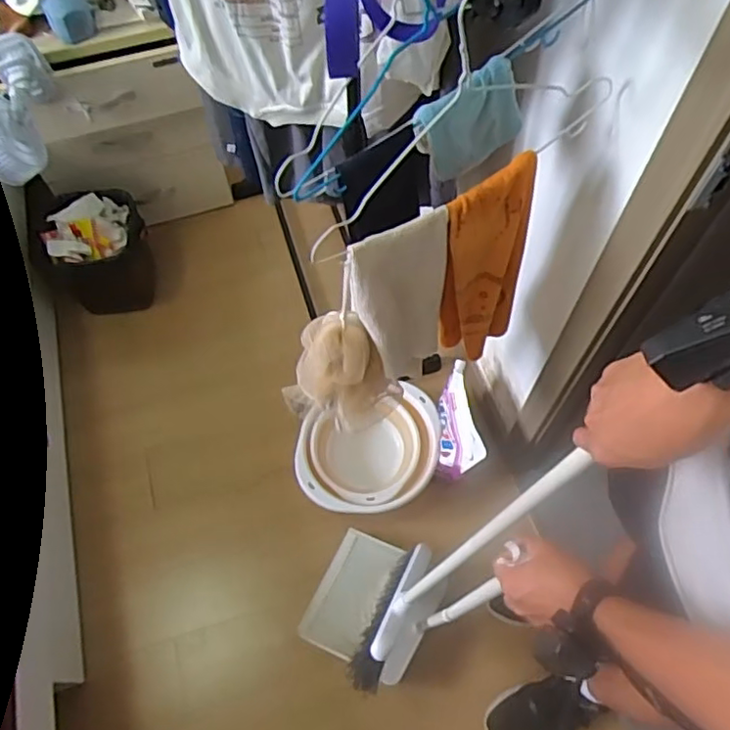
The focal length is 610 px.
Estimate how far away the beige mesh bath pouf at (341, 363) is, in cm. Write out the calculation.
Opposite edges: (349, 311), (349, 429)
Actual size ≈ 16.5 cm
Size in pixels = 429 - 311 = 118 px
Depth = focal length × actual size / size in pixels = 610 × 16.5 / 118 = 85.3 cm
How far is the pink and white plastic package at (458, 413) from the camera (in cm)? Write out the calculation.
Opposite edges: (459, 359), (460, 476)
Actual size ≈ 24.7 cm
Size in pixels = √((460 - 459)² + (476 - 359)²) = 117 px
Depth = focal length × actual size / size in pixels = 610 × 24.7 / 117 = 128.8 cm
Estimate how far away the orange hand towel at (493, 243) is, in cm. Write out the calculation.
Opposite edges: (501, 168), (472, 361)
Actual size ≈ 27.5 cm
Size in pixels = √((501 - 472)² + (361 - 168)²) = 195 px
Depth = focal length × actual size / size in pixels = 610 × 27.5 / 195 = 86.0 cm
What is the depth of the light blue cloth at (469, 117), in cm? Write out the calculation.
Opposite edges: (418, 149), (514, 82)
Actual size ≈ 13.9 cm
Size in pixels = √((514 - 418)² + (149 - 82)²) = 117 px
Depth = focal length × actual size / size in pixels = 610 × 13.9 / 117 = 72.5 cm
